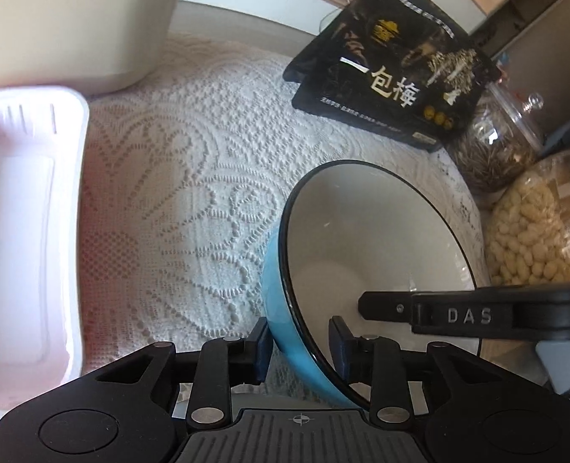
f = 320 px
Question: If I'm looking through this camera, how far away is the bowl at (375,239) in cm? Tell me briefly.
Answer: It's about 19.8 cm away.

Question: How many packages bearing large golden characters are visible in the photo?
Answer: There is one such package visible.

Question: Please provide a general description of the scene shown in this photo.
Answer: A robotic gripper is positioned at a tilted bowl above a table with a lace-patterned covering. A white tray is partly visible on the left, and a package with printed characters lies near the top. Transparent containers of food stand on the right.

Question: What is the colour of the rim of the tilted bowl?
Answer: Black

